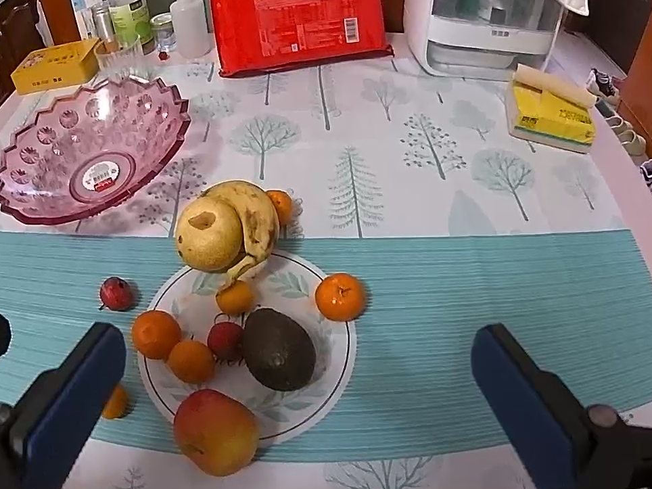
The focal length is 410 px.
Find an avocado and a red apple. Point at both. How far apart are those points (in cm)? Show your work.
Avocado: at (281, 349), depth ~ 31.1 cm
Red apple: at (216, 430), depth ~ 25.6 cm
Gap in the image plane ~ 6.3 cm
Depth gap = 31.1 - 25.6 = 5.5 cm
Straight-line distance = sqrt(gap in the image plane**2 + depth gap**2) = sqrt(6.3**2 + 5.5**2) = 8.4 cm
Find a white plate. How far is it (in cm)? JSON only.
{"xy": [331, 383], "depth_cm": 33.6}
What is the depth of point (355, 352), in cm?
35.5
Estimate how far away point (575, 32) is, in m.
2.573
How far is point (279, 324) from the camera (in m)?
0.330
